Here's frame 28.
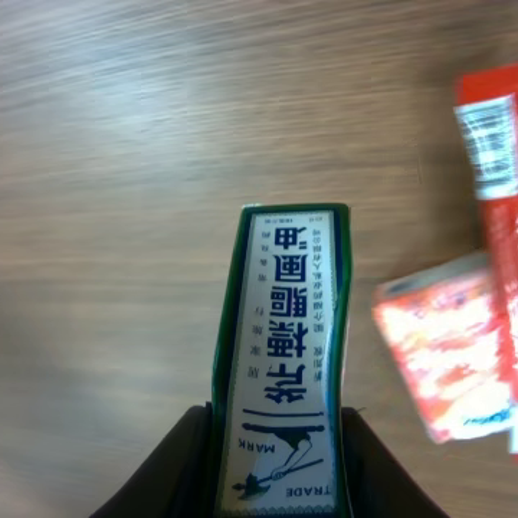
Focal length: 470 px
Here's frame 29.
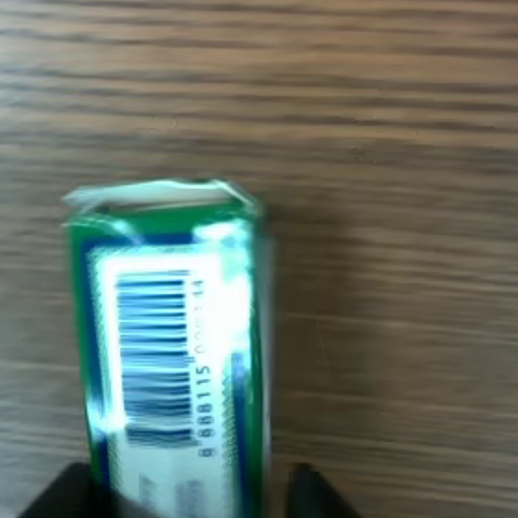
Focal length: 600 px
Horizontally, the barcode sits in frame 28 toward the right.
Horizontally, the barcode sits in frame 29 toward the left.
